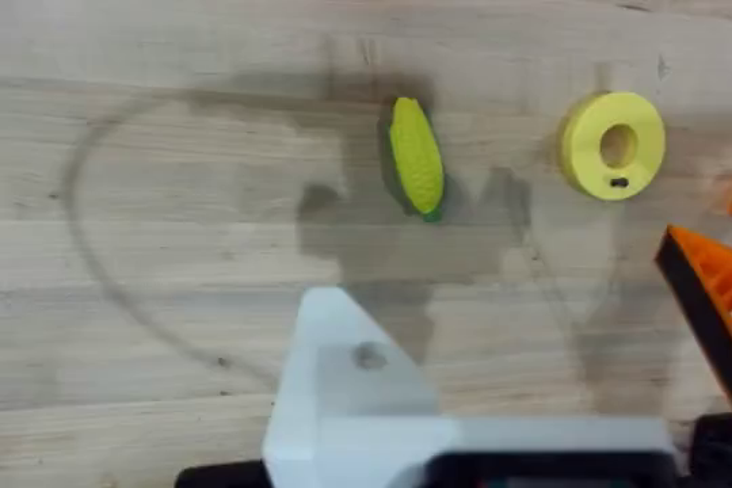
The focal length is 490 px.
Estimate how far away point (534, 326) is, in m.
0.431
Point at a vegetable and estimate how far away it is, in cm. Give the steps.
Pixel: (416, 155)
Edge pixels: (402, 98), (433, 221)
Apparent span = √((433 − 402)² + (221 − 98)²) = 127 px
Physical span ≈ 9.2 cm
Distance from the camera = focal length × physical span / apparent span = 490 × 9.2 / 127 = 35.5 cm
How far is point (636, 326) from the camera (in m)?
0.457
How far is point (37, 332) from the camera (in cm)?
33.6
